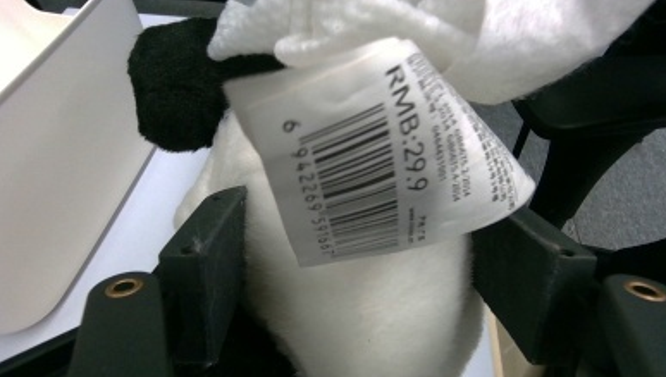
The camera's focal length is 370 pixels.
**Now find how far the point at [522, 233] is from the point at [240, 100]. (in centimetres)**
It's about 7.3 cm.

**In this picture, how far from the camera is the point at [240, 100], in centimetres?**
The point at [240, 100] sits about 9.5 cm away.

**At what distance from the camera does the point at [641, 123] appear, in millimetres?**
The depth is 359 mm.

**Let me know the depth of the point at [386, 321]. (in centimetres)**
The point at [386, 321] sits about 11.5 cm away.

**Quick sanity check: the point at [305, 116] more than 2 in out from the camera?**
Yes.

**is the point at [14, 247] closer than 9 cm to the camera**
No.

